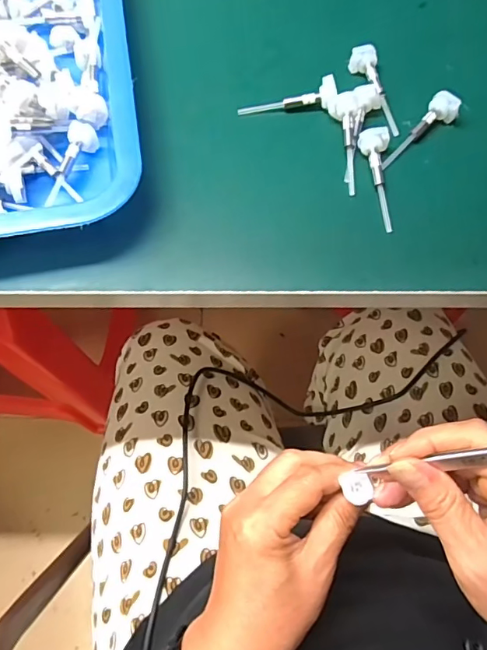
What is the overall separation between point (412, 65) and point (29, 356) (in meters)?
0.55

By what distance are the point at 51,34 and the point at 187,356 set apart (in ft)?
1.04

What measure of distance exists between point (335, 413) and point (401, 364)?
0.294 feet

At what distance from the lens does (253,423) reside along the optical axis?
0.50 meters

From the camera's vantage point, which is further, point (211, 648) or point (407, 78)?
point (407, 78)

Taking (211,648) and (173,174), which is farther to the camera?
(173,174)

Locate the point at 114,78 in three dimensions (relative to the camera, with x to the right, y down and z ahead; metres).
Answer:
(-0.077, -0.148, 0.291)

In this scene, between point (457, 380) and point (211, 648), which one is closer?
point (211, 648)

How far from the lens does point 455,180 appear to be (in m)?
0.30

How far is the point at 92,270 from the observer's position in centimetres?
28.0

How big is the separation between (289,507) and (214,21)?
0.34m

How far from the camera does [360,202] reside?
0.958 feet

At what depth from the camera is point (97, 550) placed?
45.0 cm

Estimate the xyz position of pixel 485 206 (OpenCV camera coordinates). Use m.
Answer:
(0.151, -0.074, 0.296)

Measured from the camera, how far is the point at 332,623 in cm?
30.4

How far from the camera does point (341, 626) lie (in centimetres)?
30.2

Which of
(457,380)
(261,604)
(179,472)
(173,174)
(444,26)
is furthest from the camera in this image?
(457,380)

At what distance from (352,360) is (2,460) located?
757 millimetres

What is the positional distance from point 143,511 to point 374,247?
313mm

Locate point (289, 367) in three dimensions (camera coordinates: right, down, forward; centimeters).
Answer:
(10.1, 9.1, 102.9)

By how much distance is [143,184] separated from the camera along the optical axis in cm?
30.0

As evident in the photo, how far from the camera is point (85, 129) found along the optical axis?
295mm

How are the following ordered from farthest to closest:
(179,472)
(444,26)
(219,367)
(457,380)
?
(219,367) → (457,380) → (179,472) → (444,26)
